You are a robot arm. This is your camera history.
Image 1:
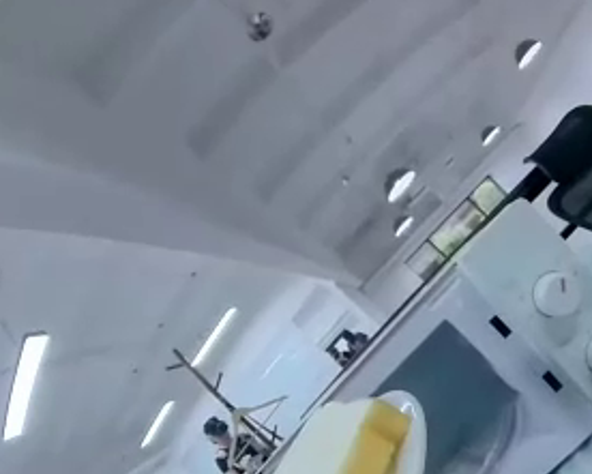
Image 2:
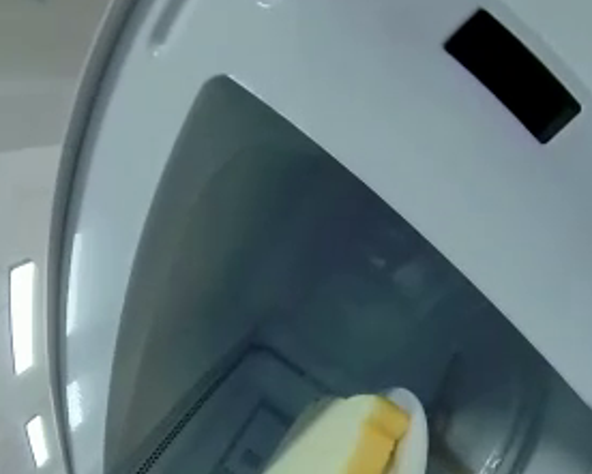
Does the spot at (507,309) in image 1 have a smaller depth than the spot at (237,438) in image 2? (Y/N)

Y

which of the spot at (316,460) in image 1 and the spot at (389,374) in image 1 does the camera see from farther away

the spot at (389,374) in image 1

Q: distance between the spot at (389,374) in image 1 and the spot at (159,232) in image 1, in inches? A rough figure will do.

65 inches

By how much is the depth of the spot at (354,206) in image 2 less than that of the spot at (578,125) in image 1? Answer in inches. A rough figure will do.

18 inches

